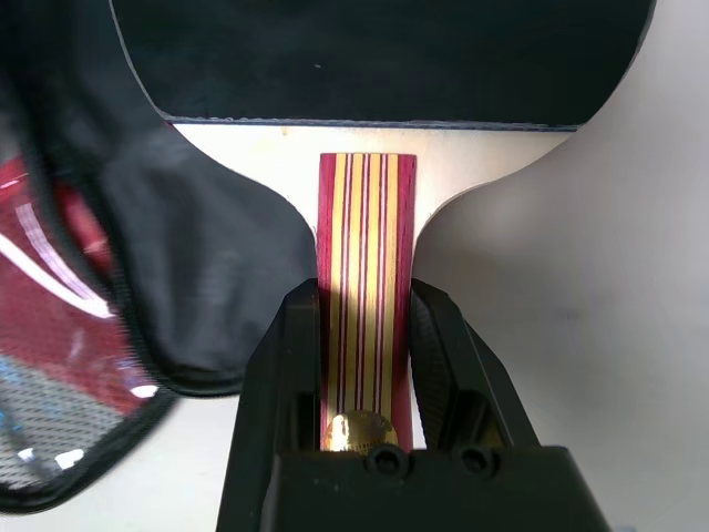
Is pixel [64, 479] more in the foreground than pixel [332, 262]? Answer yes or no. No
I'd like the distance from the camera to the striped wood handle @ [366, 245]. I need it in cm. Roughly 12 cm
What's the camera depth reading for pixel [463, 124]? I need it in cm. Roughly 12 cm
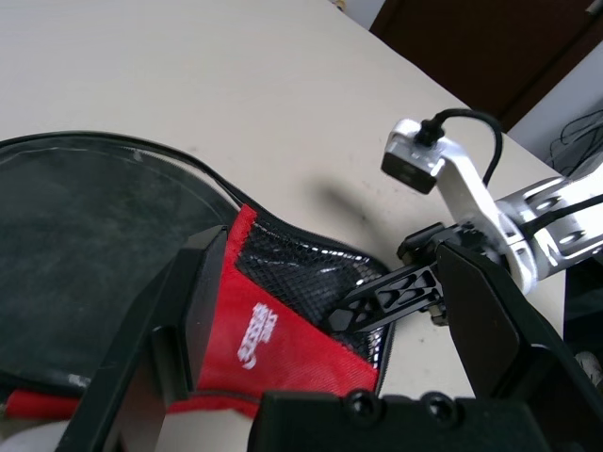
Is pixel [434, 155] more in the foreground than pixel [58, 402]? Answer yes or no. No
